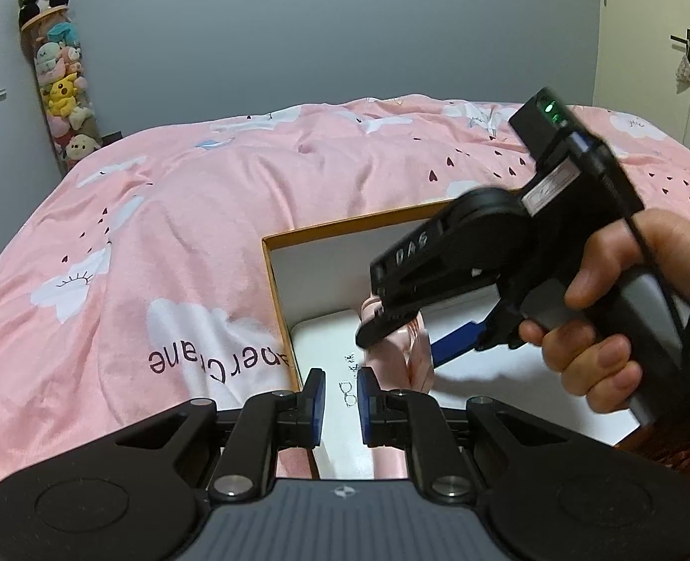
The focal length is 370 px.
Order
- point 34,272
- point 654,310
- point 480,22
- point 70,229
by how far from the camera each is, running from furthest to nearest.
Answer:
point 480,22 → point 70,229 → point 34,272 → point 654,310

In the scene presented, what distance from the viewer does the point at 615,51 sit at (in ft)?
5.12

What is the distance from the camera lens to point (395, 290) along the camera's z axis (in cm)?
19.6

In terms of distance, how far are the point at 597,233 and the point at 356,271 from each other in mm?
191

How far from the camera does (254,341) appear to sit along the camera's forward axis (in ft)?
0.97

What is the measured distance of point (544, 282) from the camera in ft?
0.55

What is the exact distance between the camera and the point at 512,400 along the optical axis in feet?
0.86

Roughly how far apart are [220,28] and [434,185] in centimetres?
168.5

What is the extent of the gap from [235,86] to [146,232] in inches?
65.99

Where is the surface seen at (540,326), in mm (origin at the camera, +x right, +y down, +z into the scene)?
(105, 25, 180)

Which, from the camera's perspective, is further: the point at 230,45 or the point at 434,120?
the point at 230,45

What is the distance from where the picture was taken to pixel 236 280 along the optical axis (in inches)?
12.45

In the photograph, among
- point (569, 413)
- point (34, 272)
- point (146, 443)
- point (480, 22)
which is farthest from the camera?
point (480, 22)

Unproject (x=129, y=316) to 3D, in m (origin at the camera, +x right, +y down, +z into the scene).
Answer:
(-0.169, 0.028, 0.257)

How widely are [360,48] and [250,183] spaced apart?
5.436 feet

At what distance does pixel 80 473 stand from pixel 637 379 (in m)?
0.19

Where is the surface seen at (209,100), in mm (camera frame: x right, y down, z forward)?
(-694, -926, 1666)

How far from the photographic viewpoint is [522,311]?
0.18 metres

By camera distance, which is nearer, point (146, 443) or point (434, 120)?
point (146, 443)

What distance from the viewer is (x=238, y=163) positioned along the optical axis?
0.43m

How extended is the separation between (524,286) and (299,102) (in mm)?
1879

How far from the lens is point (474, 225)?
154 mm

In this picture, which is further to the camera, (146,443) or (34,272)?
(34,272)
